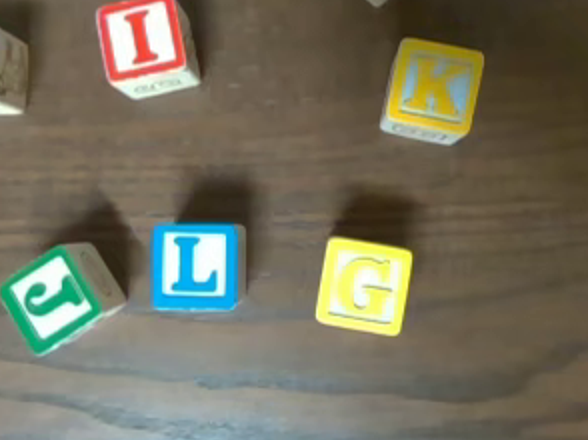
If I put my fingers on the right side of the yellow cube located at (363, 293), from the camera's view, are they between the yellow cube located at (363, 293) and the red-faced cube located at (145, 33)?
[A] no [B] yes
[A] no
Starting at the middle of the photo, does the path to the red-faced cube located at (145, 33) head away from or towards the right border?
[A] away from [B] towards
[A] away from
